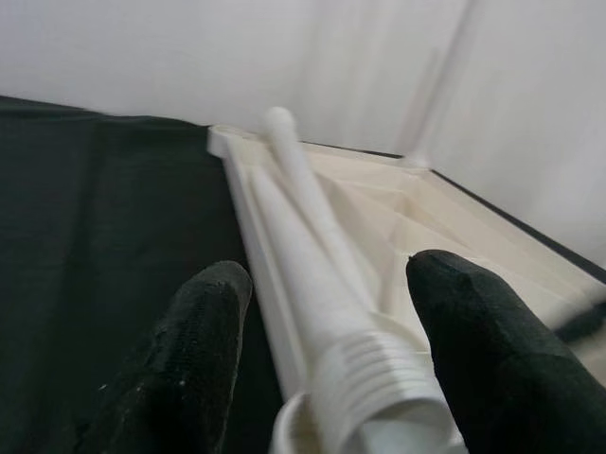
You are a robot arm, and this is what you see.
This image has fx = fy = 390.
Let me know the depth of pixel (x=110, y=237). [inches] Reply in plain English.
12.3 in.

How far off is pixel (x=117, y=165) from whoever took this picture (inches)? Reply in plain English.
17.3 in or so.

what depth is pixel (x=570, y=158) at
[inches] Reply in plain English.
I'd estimate 31.3 in.

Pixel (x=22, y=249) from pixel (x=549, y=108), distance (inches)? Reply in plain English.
Somewhere around 35.3 in.

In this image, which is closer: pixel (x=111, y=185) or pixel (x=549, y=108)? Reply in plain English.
Pixel (x=111, y=185), it seems.

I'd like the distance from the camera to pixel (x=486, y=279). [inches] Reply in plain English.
Approximately 3.0 in.

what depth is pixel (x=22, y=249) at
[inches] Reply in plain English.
About 10.9 in from the camera.

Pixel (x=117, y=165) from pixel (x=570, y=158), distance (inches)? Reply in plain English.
Looks like 33.3 in.

